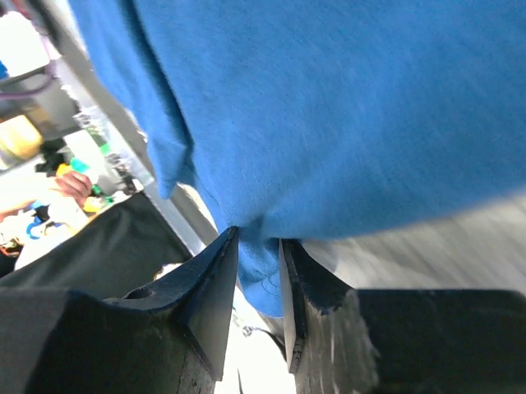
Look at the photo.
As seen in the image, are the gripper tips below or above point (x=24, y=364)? Above.
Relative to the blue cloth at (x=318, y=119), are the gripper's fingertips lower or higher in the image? Lower.
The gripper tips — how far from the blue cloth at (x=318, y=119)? 7.6 cm.
